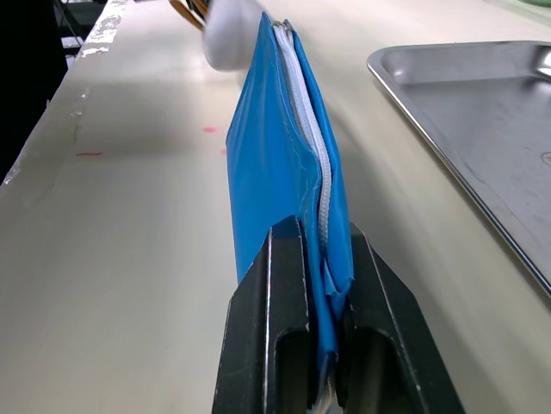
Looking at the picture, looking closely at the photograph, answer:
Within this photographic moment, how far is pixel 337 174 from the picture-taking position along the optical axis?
8.2 cm

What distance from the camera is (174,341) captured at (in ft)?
0.44

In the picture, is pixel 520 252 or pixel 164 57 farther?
pixel 164 57

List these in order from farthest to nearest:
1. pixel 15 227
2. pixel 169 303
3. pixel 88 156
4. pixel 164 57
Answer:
pixel 164 57
pixel 88 156
pixel 15 227
pixel 169 303

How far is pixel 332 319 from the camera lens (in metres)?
0.06

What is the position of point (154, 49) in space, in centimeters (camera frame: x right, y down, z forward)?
(-13.2, -16.9, 36.5)

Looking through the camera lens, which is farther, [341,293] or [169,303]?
[169,303]

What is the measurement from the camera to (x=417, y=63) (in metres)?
0.29

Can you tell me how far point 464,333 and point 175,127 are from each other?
0.22 meters

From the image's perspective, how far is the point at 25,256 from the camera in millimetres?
166

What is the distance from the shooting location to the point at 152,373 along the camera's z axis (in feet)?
0.41

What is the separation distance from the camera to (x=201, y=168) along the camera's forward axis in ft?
0.70

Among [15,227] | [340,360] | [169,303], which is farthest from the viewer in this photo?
[15,227]

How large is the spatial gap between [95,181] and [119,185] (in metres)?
0.02

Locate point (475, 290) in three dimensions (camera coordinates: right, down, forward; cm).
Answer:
(9.0, 3.9, 15.0)

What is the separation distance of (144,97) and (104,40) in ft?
0.53

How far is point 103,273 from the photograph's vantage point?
15.7 centimetres

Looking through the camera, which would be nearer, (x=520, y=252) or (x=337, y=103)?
(x=520, y=252)

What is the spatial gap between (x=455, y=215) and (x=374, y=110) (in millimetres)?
115

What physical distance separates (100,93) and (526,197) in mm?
328

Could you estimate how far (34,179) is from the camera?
209 millimetres

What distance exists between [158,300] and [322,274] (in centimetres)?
10.2

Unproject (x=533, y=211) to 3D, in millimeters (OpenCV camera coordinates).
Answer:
(145, 4, 186)
